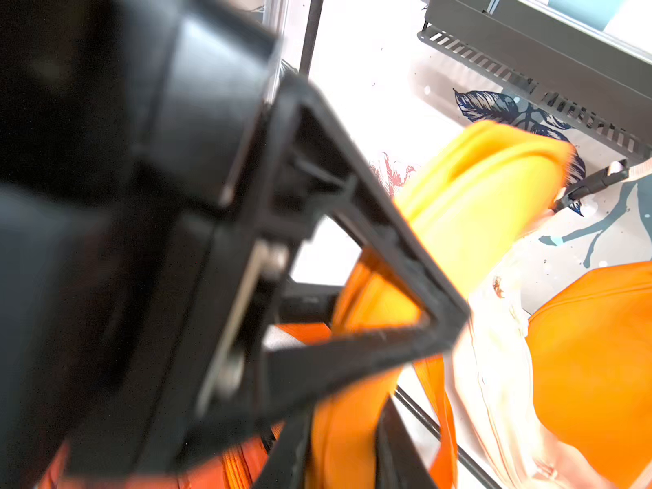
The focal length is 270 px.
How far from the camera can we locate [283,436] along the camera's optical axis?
71 mm

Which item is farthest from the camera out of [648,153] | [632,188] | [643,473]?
[632,188]

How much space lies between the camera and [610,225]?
478 millimetres

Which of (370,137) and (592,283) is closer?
(592,283)

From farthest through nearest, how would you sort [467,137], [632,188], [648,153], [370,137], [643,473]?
1. [370,137]
2. [632,188]
3. [648,153]
4. [643,473]
5. [467,137]

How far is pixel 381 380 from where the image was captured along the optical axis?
0.244 ft

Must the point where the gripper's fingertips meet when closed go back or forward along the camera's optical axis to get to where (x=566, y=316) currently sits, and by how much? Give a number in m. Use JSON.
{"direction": "forward", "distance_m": 0.218}

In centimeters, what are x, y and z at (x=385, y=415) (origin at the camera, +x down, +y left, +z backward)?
(4.5, -1.7, -7.7)

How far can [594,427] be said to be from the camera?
0.922 feet

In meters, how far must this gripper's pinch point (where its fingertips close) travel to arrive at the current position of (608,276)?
0.36

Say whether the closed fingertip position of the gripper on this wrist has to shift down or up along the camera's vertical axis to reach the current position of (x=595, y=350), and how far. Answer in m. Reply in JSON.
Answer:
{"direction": "down", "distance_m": 0.060}

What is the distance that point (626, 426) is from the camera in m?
0.27

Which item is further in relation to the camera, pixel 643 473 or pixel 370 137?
pixel 370 137

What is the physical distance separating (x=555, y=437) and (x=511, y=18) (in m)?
0.55

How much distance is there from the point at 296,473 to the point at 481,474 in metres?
0.40

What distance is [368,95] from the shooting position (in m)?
0.65

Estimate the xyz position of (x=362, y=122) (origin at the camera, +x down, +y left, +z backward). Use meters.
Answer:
(-0.290, -0.094, -0.689)

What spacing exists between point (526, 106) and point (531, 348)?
0.41 meters

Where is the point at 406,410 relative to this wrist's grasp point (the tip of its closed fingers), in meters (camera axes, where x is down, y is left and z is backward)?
(0.160, -0.104, -0.272)

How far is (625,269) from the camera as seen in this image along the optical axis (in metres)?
0.27

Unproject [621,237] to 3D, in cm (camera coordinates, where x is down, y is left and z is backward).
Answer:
(-1.2, -55.1, -47.4)

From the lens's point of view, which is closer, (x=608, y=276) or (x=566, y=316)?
(x=608, y=276)

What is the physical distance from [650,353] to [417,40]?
59.1cm

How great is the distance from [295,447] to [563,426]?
0.39 meters

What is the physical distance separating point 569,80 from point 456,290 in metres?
0.42

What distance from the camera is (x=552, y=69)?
1.081ft

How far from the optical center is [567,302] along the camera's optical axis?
1.033 feet
